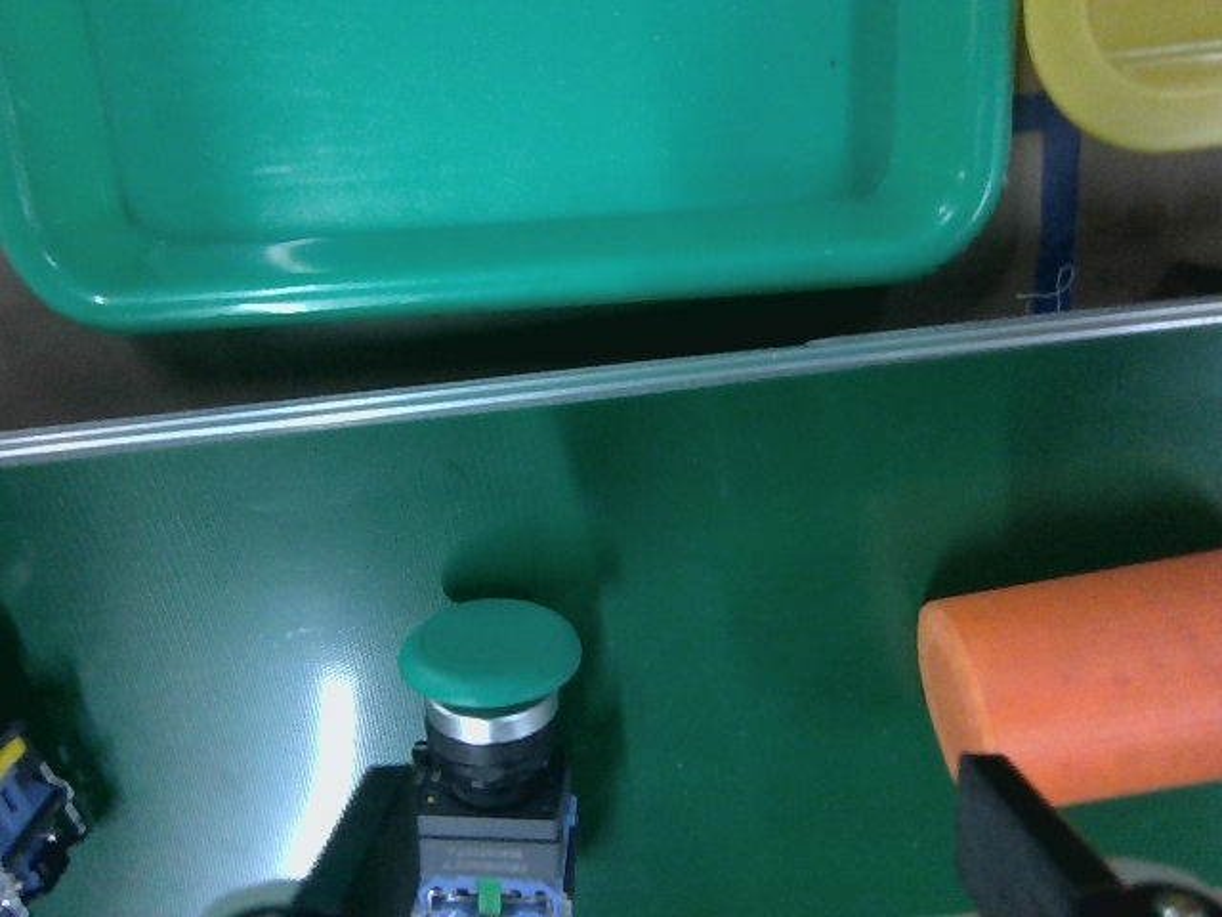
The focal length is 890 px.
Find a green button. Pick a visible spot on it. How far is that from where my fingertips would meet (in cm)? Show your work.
Where the fingertips would meet: at (680, 781), depth ≈ 16.0 cm
Green button: at (485, 654), depth ≈ 18.4 cm
Forward = object depth − fingertip depth = 18.4 − 16.0 = 2.4 cm
Right of the fingertips ≈ -3.9 cm
Down from the fingertips ≈ -1.8 cm
Distance = √(forward² + right² + down²) = √(2.4² + (-3.9)² + (-1.8)²) = 4.9 cm
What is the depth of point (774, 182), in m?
0.239
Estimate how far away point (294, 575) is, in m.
0.201
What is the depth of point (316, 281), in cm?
22.6
